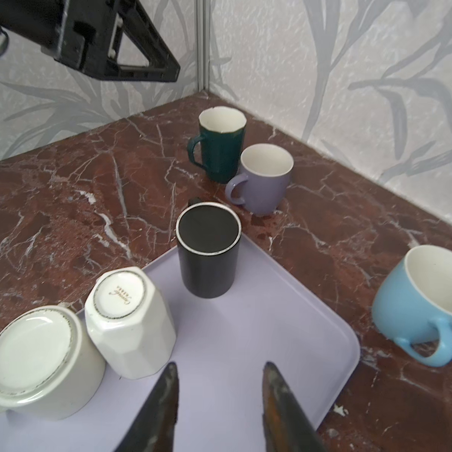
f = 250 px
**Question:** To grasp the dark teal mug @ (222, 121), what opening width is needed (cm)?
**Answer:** My estimate is 9.0 centimetres.

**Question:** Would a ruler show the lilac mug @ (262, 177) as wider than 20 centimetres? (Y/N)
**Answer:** N

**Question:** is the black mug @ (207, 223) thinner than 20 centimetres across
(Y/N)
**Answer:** Y

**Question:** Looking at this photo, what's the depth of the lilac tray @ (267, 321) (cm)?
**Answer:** It's about 33.7 centimetres away.

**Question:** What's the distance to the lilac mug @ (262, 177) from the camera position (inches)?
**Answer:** Somewhere near 15.7 inches.

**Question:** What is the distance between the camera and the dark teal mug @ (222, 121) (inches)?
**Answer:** Roughly 19.0 inches from the viewpoint.

